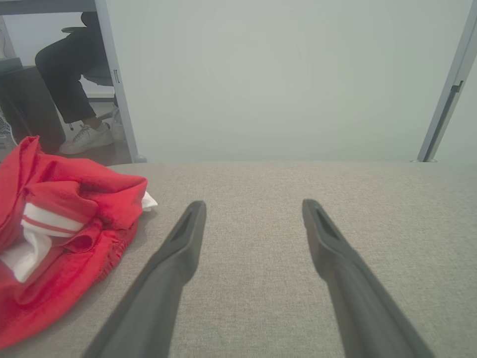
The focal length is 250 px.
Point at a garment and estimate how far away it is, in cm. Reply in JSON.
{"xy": [69, 57], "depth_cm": 126.5}
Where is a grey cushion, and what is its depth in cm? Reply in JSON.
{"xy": [459, 230], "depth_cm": 31.4}
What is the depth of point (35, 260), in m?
0.191
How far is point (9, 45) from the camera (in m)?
2.216
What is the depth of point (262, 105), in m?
0.754
